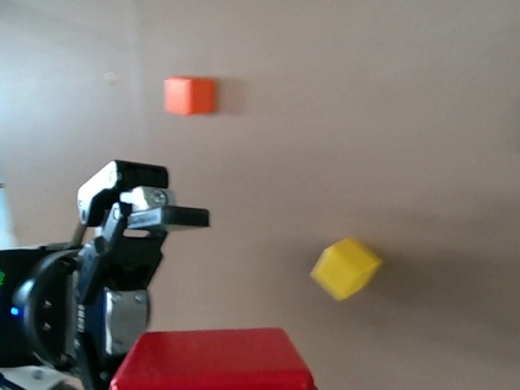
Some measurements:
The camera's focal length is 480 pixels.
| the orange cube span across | 2 in. |
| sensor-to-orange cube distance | 27 in. |
